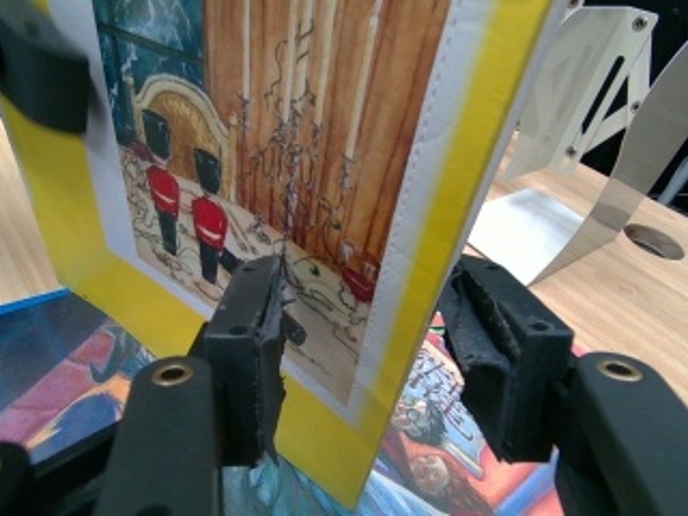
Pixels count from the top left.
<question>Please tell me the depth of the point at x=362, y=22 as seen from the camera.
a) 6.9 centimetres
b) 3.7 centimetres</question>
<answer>a) 6.9 centimetres</answer>
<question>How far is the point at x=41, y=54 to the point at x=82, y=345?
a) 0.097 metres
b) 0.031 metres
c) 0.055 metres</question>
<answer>a) 0.097 metres</answer>
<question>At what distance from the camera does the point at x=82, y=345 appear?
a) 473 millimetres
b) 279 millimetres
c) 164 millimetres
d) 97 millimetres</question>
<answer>c) 164 millimetres</answer>
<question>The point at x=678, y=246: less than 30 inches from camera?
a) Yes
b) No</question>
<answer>a) Yes</answer>
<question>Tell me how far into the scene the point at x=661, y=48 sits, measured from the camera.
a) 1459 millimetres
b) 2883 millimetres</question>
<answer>a) 1459 millimetres</answer>
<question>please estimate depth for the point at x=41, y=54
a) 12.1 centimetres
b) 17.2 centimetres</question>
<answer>a) 12.1 centimetres</answer>
